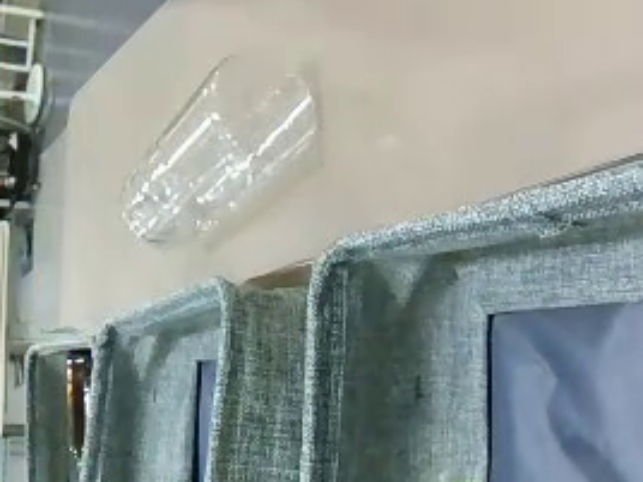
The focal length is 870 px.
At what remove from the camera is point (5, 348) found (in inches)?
85.93

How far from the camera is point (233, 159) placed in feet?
2.321

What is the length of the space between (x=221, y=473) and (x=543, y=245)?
0.206 metres

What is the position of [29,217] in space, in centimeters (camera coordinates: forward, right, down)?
(492.3, -170.6, -15.1)

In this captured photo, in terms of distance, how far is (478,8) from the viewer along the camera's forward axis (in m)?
0.452

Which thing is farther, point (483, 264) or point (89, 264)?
point (89, 264)

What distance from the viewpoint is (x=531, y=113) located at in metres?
0.416

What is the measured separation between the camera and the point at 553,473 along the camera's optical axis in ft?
1.225

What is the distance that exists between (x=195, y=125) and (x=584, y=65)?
45.5 centimetres

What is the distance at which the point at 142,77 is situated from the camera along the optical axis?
92.6cm

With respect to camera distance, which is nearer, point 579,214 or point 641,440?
point 579,214

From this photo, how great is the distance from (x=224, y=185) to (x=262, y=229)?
0.080 metres

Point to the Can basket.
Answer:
[605,224]

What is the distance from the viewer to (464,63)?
462 mm

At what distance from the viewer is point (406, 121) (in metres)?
0.504

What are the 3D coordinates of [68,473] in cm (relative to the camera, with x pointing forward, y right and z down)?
(96.0, -29.1, 27.2)

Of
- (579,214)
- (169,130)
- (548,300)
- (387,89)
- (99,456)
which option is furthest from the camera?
(169,130)

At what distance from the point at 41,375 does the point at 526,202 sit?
79.2 cm
